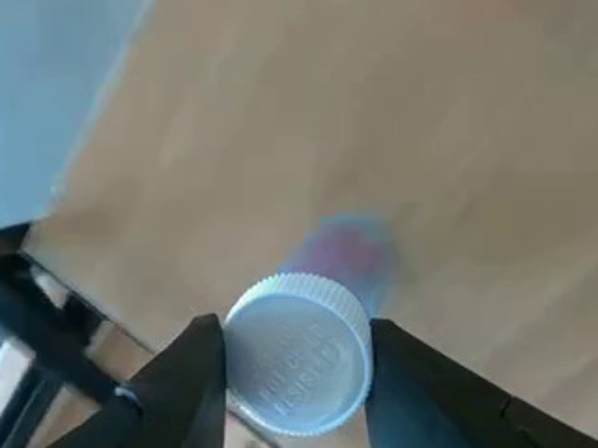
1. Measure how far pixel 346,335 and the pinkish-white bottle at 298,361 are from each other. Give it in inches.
0.4 in.
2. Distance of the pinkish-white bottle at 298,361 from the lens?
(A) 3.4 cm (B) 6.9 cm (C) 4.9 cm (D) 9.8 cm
D
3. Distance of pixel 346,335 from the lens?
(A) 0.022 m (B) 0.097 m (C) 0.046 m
B
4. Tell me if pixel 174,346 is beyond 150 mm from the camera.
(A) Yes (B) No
B
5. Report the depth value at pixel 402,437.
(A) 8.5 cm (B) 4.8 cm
A
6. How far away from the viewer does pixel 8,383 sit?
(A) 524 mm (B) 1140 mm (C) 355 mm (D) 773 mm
C
